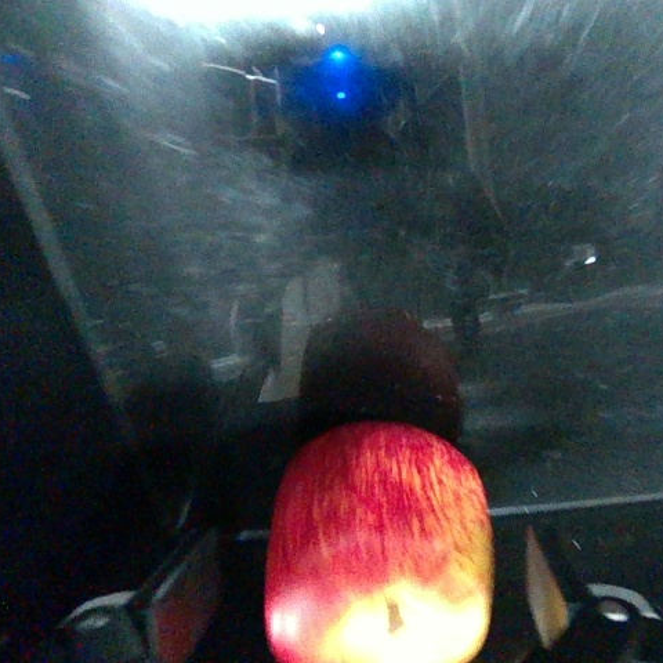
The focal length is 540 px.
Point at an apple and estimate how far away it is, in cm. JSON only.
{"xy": [380, 565], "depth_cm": 13.6}
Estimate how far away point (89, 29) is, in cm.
12.1
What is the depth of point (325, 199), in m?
0.14
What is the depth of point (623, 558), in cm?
19.7
